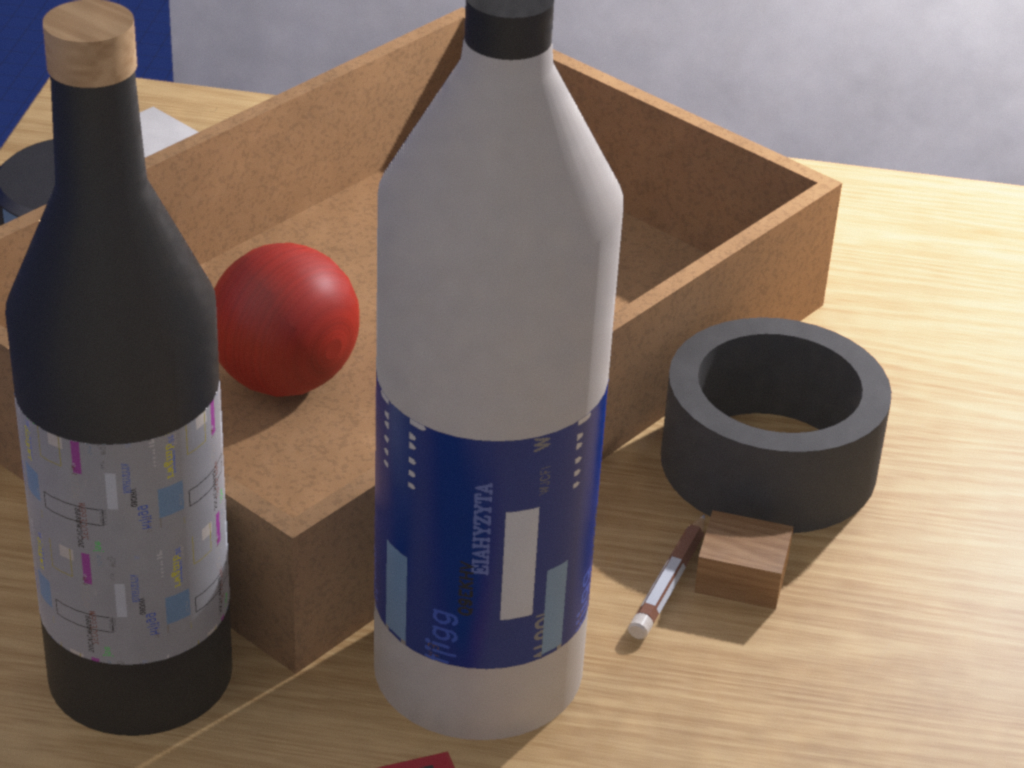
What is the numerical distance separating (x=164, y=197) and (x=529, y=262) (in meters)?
0.400

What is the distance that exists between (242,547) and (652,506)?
8.20 inches

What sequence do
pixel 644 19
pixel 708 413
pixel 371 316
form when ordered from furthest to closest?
pixel 644 19 → pixel 371 316 → pixel 708 413

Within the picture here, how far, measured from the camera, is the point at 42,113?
127.4 centimetres

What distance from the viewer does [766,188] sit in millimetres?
1132

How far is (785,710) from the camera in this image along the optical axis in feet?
3.003

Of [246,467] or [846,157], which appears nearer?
[246,467]

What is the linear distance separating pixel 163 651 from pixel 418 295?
7.60 inches

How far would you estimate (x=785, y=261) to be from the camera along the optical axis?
1097mm

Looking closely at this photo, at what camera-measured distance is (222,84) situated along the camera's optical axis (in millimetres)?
1610

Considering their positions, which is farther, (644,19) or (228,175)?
(644,19)

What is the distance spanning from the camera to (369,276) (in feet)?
3.775

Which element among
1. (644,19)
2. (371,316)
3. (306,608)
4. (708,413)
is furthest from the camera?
(644,19)

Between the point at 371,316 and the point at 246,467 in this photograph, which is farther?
the point at 371,316

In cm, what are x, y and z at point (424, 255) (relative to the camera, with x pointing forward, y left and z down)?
(76.3, 3.0, -4.4)

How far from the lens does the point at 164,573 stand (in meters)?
0.841

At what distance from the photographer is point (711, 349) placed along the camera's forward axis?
3.396 feet

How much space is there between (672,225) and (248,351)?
0.276 m

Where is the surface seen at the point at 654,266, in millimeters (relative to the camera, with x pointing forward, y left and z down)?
(1170, -76, -62)

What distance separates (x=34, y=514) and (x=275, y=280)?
21.9cm

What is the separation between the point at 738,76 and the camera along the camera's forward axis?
5.042 feet

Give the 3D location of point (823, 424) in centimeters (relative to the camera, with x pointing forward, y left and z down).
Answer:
(106.4, -15.0, 2.0)

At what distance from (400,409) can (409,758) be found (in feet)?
0.519
